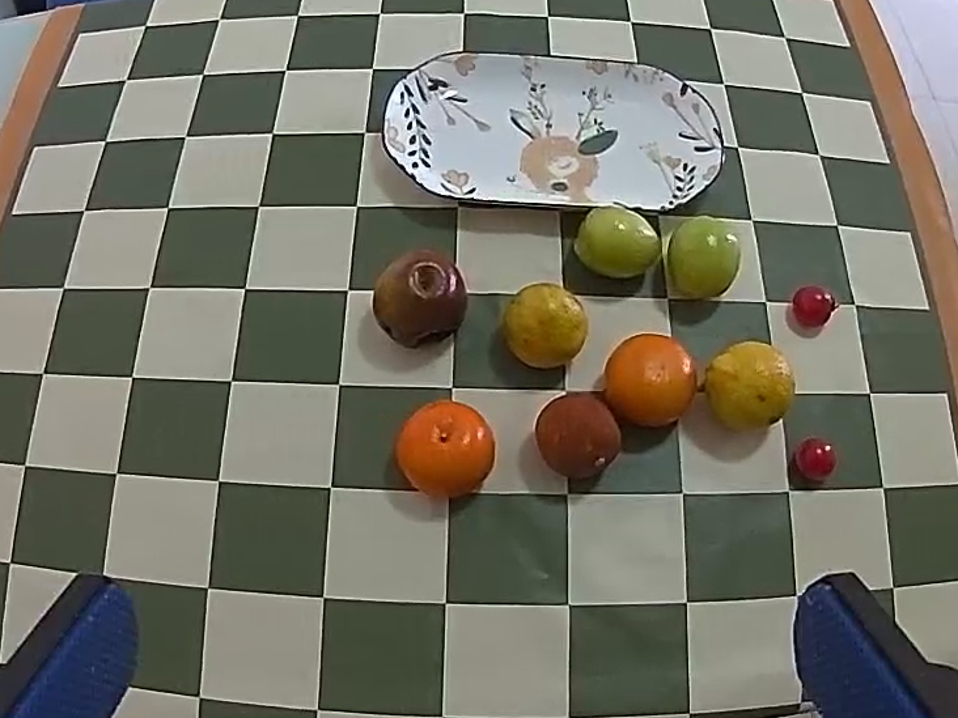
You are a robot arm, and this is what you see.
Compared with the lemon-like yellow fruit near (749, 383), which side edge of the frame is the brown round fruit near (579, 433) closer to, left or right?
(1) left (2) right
1
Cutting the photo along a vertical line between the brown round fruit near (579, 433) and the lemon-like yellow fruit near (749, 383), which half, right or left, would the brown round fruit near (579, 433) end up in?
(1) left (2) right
1
